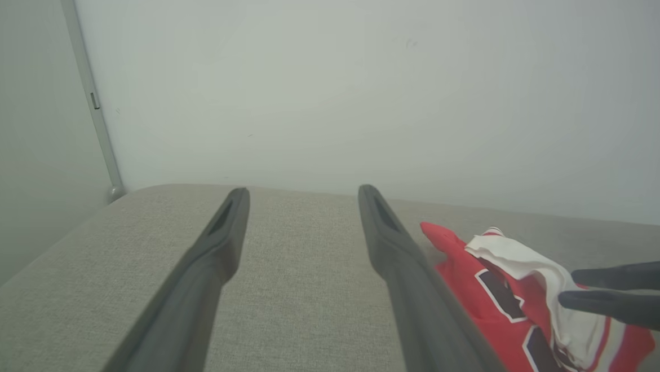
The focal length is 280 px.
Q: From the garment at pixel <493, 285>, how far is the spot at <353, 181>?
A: 16.9 in.
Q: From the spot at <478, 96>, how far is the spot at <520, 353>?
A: 19.3 in.
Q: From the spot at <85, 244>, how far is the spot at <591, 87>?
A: 35.2 in.
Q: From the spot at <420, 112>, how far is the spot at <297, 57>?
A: 10.7 in.
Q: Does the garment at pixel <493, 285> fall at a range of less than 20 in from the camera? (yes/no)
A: Yes.
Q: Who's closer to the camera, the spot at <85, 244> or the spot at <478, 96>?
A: The spot at <85, 244>.
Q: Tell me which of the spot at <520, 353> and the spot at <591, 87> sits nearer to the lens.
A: The spot at <520, 353>.
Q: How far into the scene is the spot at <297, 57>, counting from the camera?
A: 20.9 in.
